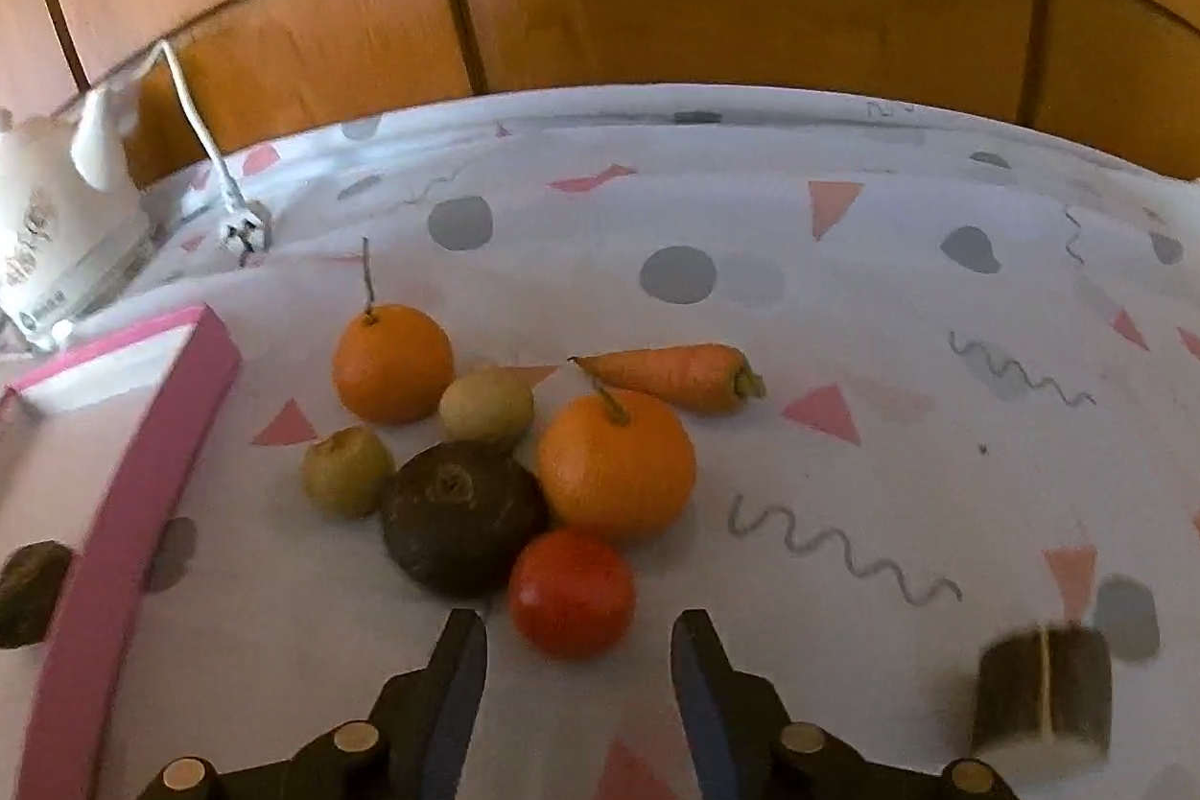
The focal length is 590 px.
After a horizontal flip of the picture, would the dark round fruit at (x=464, y=509) sit further to the left or right than the carrot? Right
To stop the carrot from being pushed sideways into the dark round fruit at (x=464, y=509), which side of the carrot should a stopper go on, left or right, as the camera sees it? Left
